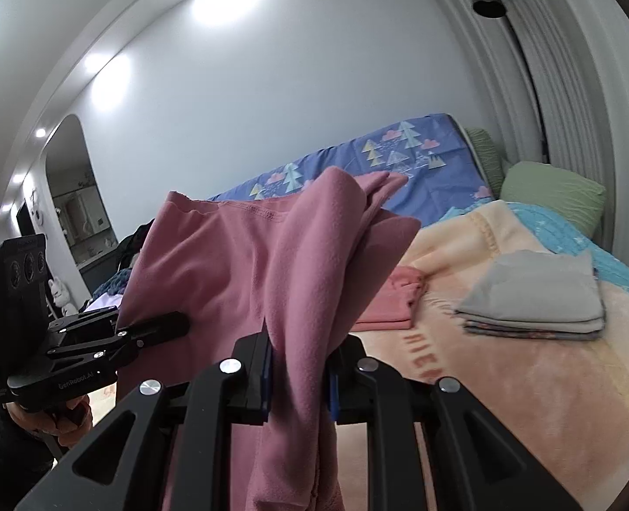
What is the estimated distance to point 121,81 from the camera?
50.97 inches

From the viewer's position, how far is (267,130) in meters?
1.313

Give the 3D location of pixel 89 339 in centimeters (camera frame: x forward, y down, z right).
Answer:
(14.7, 7.0, -17.7)

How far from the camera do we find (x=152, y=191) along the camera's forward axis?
1.564 meters

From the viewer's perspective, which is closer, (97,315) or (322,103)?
(97,315)

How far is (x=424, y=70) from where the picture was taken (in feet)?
3.587

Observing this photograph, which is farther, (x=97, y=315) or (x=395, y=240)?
(x=97, y=315)

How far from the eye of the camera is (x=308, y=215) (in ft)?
0.327

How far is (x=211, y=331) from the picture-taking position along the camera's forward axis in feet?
0.540

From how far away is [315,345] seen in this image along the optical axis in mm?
81

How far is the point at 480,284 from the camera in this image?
0.365 meters

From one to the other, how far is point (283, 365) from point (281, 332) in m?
0.012

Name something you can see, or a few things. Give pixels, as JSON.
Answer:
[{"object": "peach blanket", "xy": [522, 381]}, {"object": "garment", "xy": [260, 268]}]

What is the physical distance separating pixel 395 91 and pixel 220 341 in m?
1.448

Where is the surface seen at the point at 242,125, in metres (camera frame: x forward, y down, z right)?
(1.318, -0.725, -0.397)

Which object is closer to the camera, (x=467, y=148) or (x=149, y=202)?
(x=467, y=148)

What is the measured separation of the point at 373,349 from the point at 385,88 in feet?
4.341

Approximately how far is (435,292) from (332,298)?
48.3 cm
